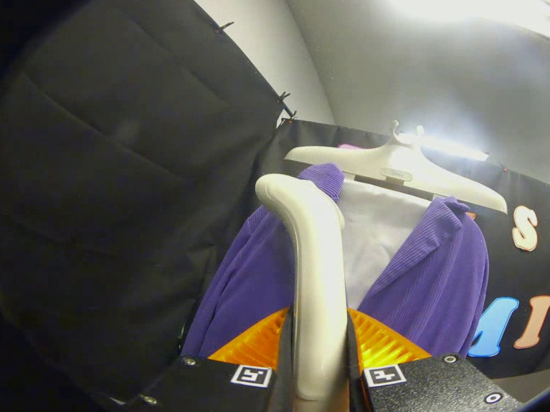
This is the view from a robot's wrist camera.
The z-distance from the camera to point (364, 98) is 266 cm.
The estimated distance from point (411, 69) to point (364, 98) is 90 cm.
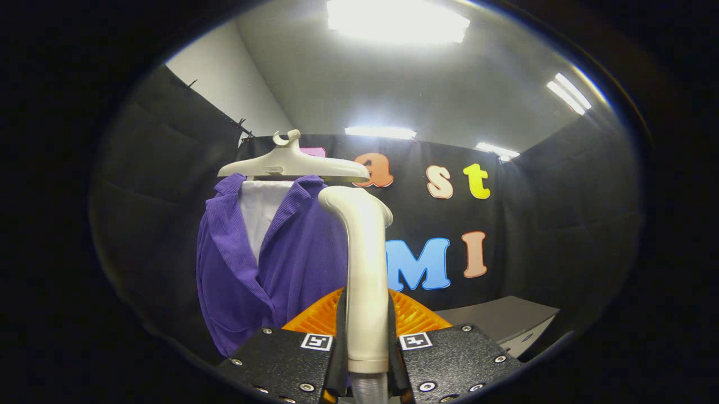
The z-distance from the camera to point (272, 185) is 33 cm.
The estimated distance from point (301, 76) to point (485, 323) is 323 cm.
